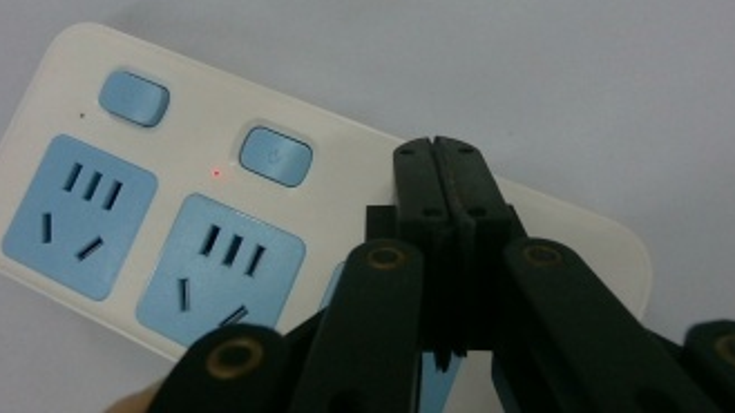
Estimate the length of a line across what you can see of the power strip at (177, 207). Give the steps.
True size ≈ 6.9 cm
Edge pixels: (116, 331), (242, 79)
Size in pixels = √((242 - 116)² + (331 - 79)²) = 282 px
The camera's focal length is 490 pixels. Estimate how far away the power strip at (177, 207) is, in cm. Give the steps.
Distance = focal length · true size / size in pixels = 490 · 6.9 / 282 = 12.0 cm
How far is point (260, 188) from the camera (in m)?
0.119
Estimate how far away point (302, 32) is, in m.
0.157
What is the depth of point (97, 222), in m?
0.122
